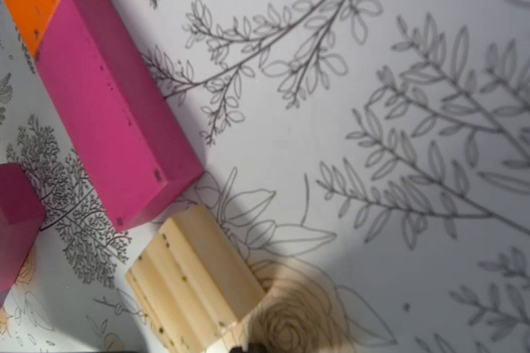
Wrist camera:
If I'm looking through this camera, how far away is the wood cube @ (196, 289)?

86 mm.

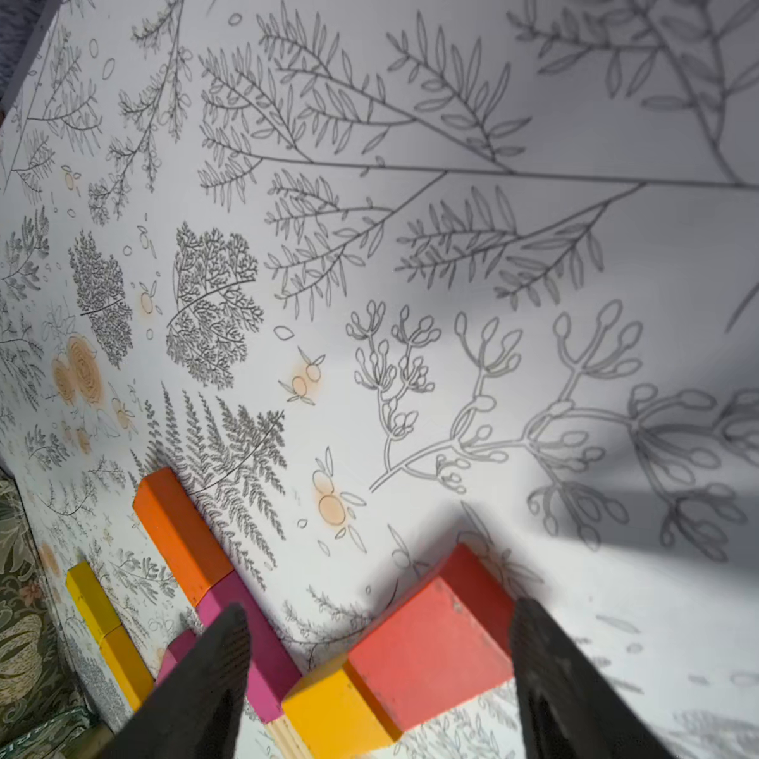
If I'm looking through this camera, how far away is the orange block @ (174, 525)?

202 mm.

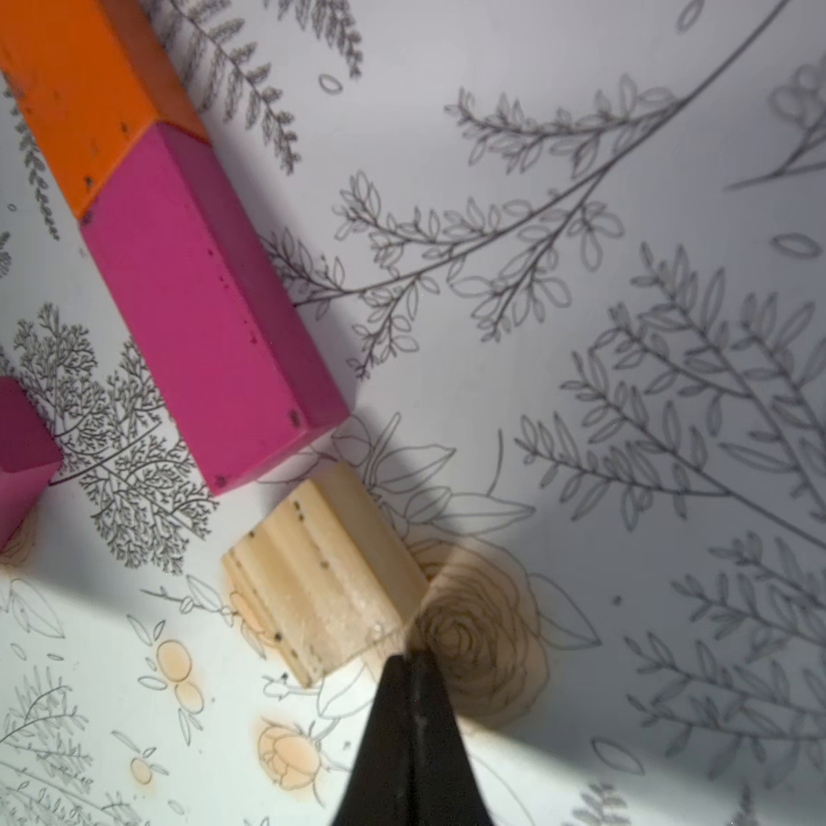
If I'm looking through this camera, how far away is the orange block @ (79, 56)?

87 mm.

